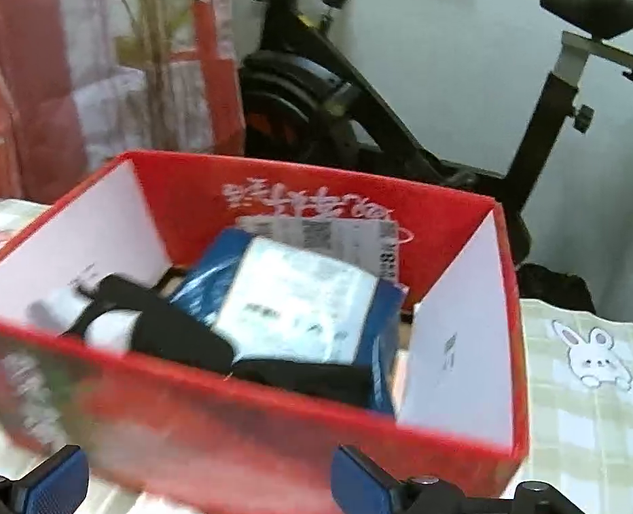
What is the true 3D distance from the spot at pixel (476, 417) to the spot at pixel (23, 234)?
They're about 295 mm apart.
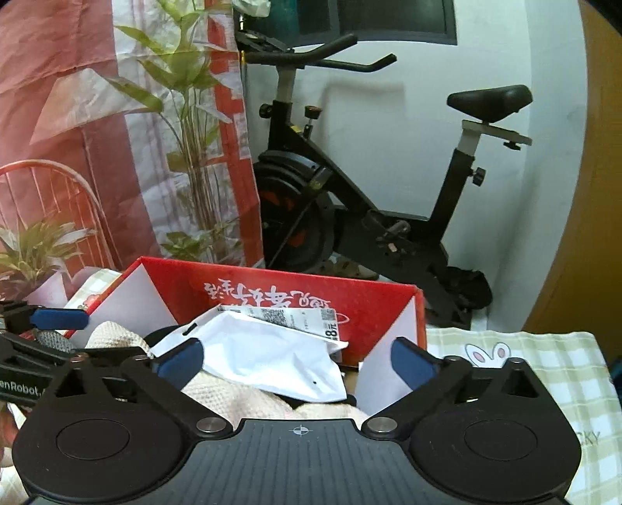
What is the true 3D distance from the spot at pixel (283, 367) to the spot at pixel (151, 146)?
They're about 612 mm apart.
